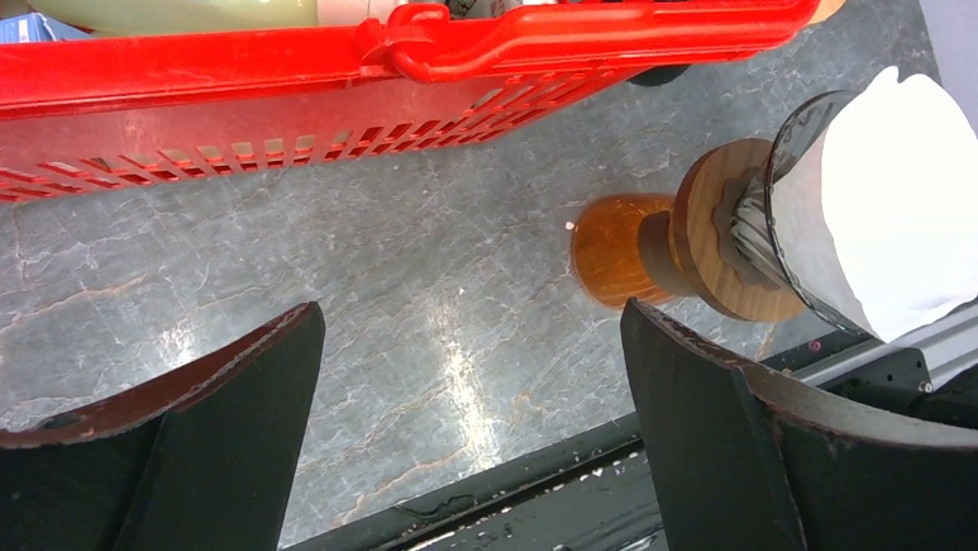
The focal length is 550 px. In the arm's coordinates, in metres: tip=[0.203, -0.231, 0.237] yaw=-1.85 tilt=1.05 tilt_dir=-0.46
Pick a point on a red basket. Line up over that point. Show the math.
Red basket: pixel (77, 142)
Going straight down, the gripper lands at: (370, 323)
Gap right in the image ≈ -0.123 m
Gap up in the image ≈ 0.062 m
Image right, in the arm's axes = (cos(yaw), sin(yaw)) = (cos(-1.85), sin(-1.85)) = (-0.276, -0.961)
Image up, in the arm's axes = (-sin(yaw), cos(yaw)) = (0.961, -0.276)
Move = gap right * image right + gap up * image up = -0.123 * (-0.276, -0.961) + 0.062 * (0.961, -0.276) = (0.094, 0.101) m
Target = tip + move = (0.203, -0.231) + (0.094, 0.101) = (0.297, -0.130) m
Length of the move = sqrt(0.094^2 + 0.101^2) = 0.138 m
Lined up before the move (within 0.02 m)? 0.138 >= 0.02, so no
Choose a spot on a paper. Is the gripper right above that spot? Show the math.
Paper: pixel (882, 199)
Going straight down, the gripper lands at: (370, 323)
Gap right in the image ≈ 0.173 m
Gap up in the image ≈ 0.047 m
Image right, in the arm's axes = (cos(yaw), sin(yaw)) = (cos(-1.85), sin(-1.85)) = (-0.276, -0.961)
Image up, in the arm's axes = (-sin(yaw), cos(yaw)) = (0.961, -0.276)
Move = gap right * image right + gap up * image up = 0.173 * (-0.276, -0.961) + 0.047 * (0.961, -0.276) = (-0.003, -0.179) m
Target = tip + move = (0.203, -0.231) + (-0.003, -0.179) = (0.200, -0.410) m
Length of the move = sqrt((-0.003)^2 + (-0.179)^2) = 0.179 m
Lined up (within 0.02 m)? 0.179 >= 0.02, so no
